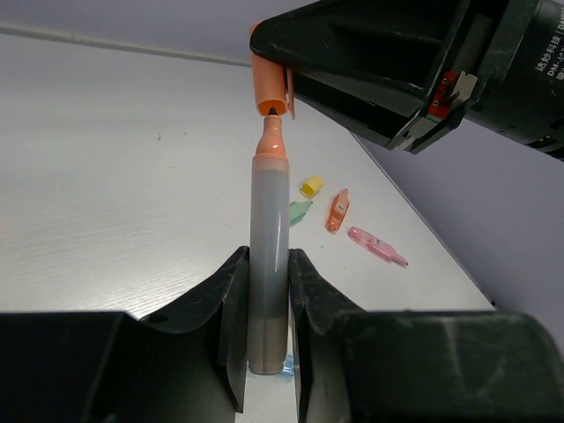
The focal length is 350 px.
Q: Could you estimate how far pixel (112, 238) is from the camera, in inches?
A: Pixel (112, 238) sits about 13.4 inches away.
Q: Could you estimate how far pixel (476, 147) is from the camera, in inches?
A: Pixel (476, 147) sits about 26.0 inches away.
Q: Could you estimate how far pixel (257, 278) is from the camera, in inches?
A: Pixel (257, 278) sits about 4.1 inches away.
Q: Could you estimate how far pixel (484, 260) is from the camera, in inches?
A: Pixel (484, 260) sits about 27.2 inches away.
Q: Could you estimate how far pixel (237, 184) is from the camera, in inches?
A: Pixel (237, 184) sits about 19.0 inches away.
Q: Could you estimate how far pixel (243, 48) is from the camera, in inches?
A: Pixel (243, 48) sits about 28.4 inches away.
